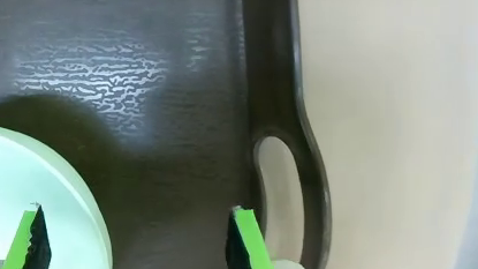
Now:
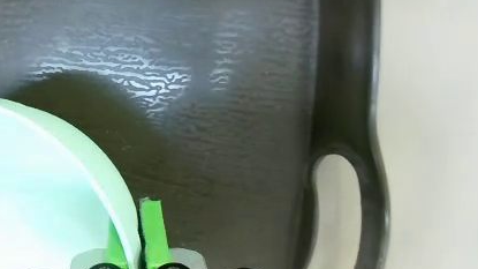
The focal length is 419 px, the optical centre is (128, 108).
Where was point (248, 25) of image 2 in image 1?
[178, 27]
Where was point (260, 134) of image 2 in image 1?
[201, 124]
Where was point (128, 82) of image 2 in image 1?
[76, 89]
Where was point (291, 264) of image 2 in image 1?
hidden
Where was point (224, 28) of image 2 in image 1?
[156, 31]
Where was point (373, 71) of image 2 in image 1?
[294, 57]
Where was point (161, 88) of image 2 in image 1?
[106, 91]
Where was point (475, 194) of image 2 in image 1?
[424, 162]
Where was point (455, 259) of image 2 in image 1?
[413, 225]
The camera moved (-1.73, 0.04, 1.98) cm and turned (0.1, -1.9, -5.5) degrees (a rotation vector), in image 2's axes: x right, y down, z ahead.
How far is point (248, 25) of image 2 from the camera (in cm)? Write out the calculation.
Match in image 1: (178, 27)
Lens distortion: too large to triangulate
Depth by eye ≈ 16.7 cm
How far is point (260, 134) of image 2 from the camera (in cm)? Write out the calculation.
Match in image 1: (201, 124)
Lens distortion: too large to triangulate
Depth by eye ≈ 17.4 cm
